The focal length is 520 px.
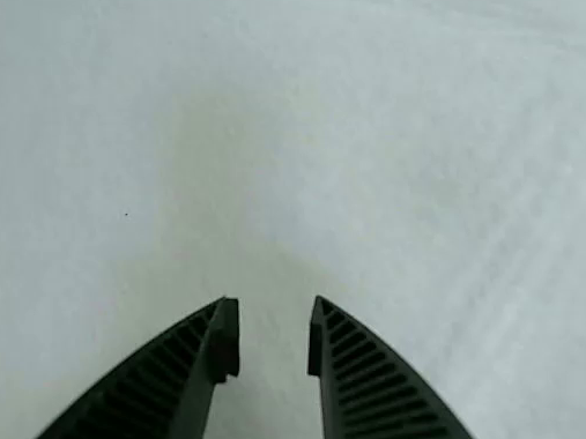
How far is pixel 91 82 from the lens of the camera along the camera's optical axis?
233 mm

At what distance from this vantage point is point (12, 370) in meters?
0.187

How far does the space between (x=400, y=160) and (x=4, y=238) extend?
0.531ft

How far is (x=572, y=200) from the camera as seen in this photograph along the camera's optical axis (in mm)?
160

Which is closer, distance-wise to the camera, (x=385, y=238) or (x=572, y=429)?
(x=572, y=429)

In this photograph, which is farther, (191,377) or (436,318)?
(436,318)

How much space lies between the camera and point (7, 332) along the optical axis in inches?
7.61

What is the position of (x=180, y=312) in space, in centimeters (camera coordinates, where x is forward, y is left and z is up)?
(17.8, 3.9, -3.2)

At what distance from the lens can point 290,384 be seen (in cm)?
15.9

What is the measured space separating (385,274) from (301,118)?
0.068m

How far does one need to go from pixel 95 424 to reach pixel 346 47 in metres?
0.163

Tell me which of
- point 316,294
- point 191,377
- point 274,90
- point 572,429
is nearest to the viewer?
point 191,377

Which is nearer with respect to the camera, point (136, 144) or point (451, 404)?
point (451, 404)

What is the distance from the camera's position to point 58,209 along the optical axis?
0.689 ft

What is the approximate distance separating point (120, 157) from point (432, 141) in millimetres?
122

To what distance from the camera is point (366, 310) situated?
0.162 m

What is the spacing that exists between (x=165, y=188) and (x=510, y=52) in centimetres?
13.2

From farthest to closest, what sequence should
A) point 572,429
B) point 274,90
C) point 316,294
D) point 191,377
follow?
point 274,90, point 316,294, point 572,429, point 191,377

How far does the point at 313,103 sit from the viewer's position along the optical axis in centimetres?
19.8

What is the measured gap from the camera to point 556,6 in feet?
0.615

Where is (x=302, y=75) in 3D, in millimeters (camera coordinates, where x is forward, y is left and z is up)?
(204, -3, 55)

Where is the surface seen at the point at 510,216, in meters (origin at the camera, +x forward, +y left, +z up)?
(0.163, -0.066, 0.001)

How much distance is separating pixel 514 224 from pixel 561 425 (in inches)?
2.25
